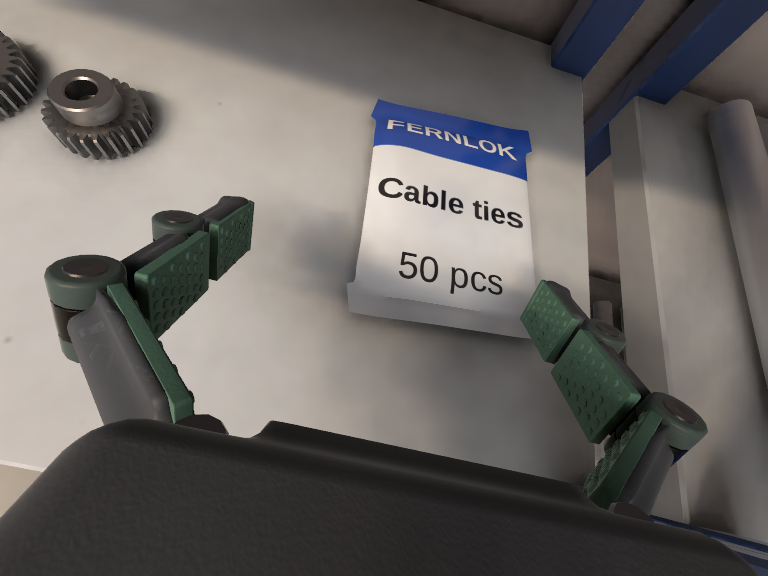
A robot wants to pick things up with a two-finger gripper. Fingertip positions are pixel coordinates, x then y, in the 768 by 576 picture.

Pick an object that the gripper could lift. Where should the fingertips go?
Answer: [[37, 148], [165, 104]]

